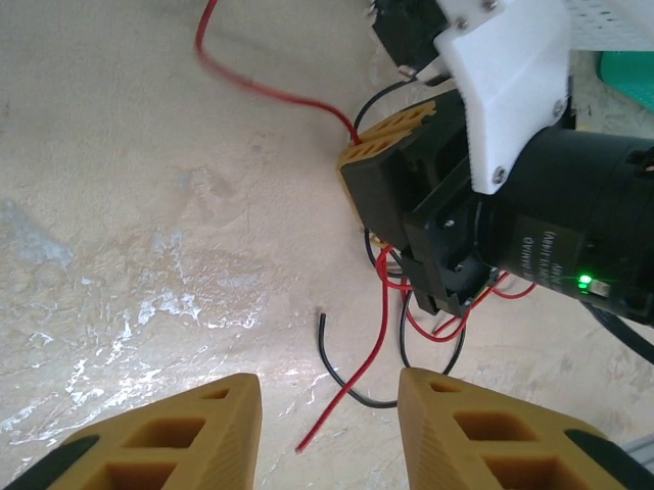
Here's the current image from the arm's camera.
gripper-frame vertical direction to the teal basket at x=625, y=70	up
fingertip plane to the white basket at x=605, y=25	0.19 m
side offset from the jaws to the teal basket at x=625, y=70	0.26 m right
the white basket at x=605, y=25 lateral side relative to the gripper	right
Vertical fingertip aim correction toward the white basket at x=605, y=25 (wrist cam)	up
